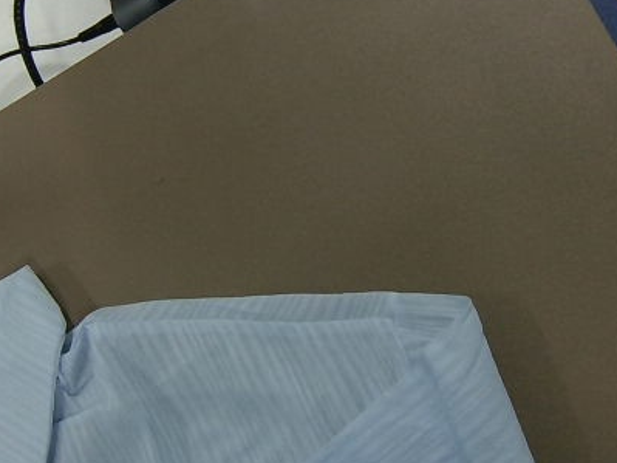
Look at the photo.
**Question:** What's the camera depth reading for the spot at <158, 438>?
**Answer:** 13.3 inches

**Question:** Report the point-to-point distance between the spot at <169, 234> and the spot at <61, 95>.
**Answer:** 3.9 inches

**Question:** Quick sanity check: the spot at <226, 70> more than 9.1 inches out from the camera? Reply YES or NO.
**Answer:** YES

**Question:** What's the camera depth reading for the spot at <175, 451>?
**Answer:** 13.2 inches

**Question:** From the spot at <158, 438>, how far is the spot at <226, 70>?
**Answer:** 6.9 inches

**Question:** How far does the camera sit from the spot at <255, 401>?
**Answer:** 12.8 inches

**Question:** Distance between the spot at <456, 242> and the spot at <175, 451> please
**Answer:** 6.2 inches

